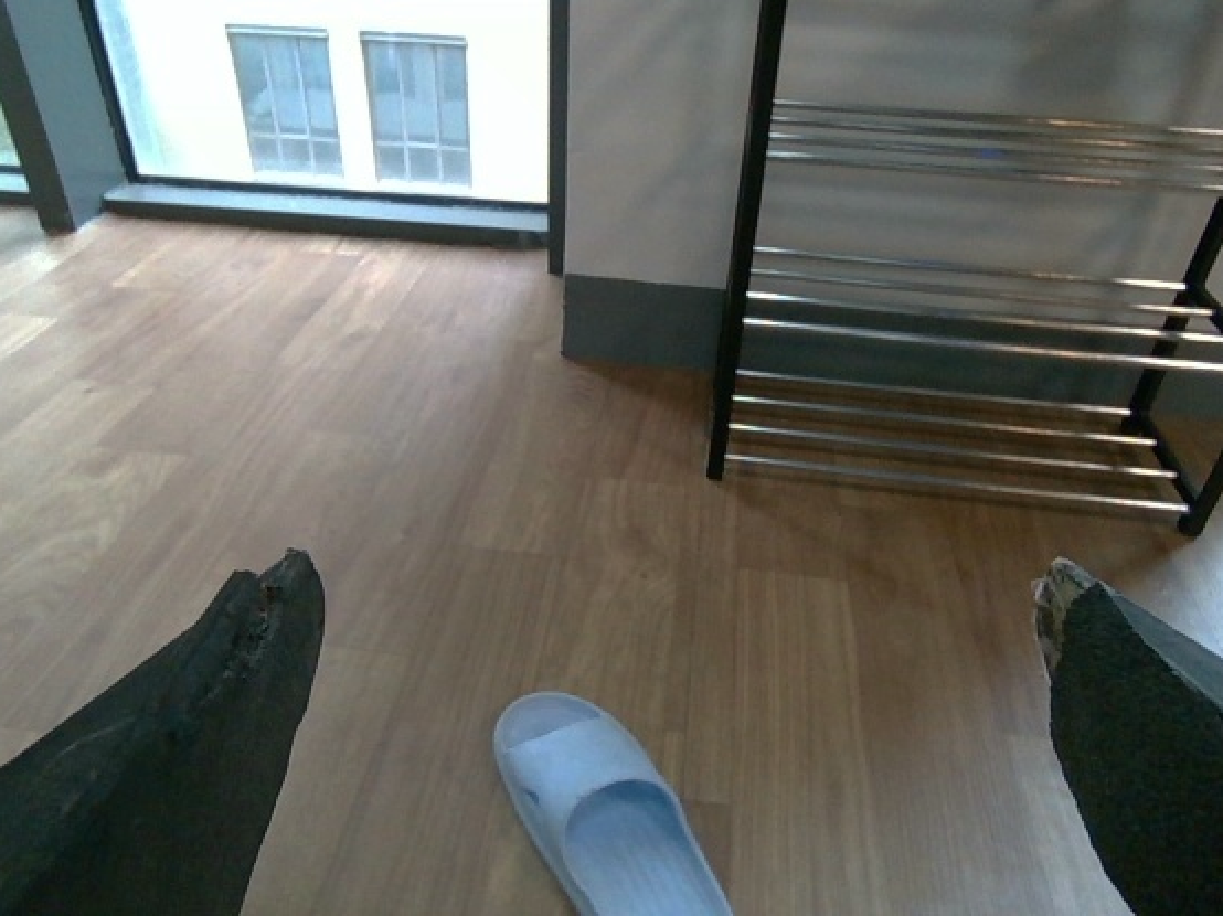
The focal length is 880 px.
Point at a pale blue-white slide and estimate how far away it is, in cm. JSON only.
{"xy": [605, 822], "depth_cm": 59.4}
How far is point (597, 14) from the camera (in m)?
0.934
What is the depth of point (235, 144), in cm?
164.7
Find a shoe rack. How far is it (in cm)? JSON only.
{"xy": [1111, 446], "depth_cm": 98.5}
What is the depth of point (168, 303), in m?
1.312
